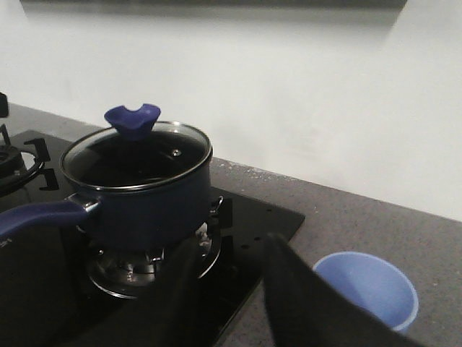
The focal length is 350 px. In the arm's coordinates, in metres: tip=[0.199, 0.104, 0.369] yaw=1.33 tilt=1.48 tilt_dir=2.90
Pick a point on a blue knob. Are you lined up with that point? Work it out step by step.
Blue knob: pixel (131, 120)
Going straight down, the gripper lands: below the picture
Gap right in the picture ~ -0.111 m
Gap up in the picture ~ 0.287 m
Picture right, in the arm's axes = (cos(yaw), sin(yaw)) = (cos(1.33), sin(1.33)) = (0.238, 0.971)
Picture up, in the arm's axes = (-sin(yaw), cos(yaw)) = (-0.971, 0.238)
Move = gap right * picture right + gap up * picture up = -0.111 * (0.238, 0.971) + 0.287 * (-0.971, 0.238) = (-0.305, -0.039) m
Target = tip + move = (0.199, 0.104) + (-0.305, -0.039) = (-0.106, 0.065) m
Length of the move = sqrt((-0.305)**2 + (-0.039)**2) = 0.307 m
Lined up (within 0.02 m)? 0.307 >= 0.02, so no
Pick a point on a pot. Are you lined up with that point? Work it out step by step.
Pot: pixel (148, 203)
Going straight down, the gripper lands: below the picture
Gap right in the picture ~ -0.088 m
Gap up in the picture ~ 0.210 m
Picture right, in the arm's axes = (cos(yaw), sin(yaw)) = (cos(1.33), sin(1.33)) = (0.238, 0.971)
Picture up, in the arm's axes = (-sin(yaw), cos(yaw)) = (-0.971, 0.238)
Move = gap right * picture right + gap up * picture up = -0.088 * (0.238, 0.971) + 0.210 * (-0.971, 0.238) = (-0.225, -0.035) m
Target = tip + move = (0.199, 0.104) + (-0.225, -0.035) = (-0.026, 0.069) m
Length of the move = sqrt((-0.225)**2 + (-0.035)**2) = 0.228 m
Lined up (within 0.02 m)? 0.228 >= 0.02, so no
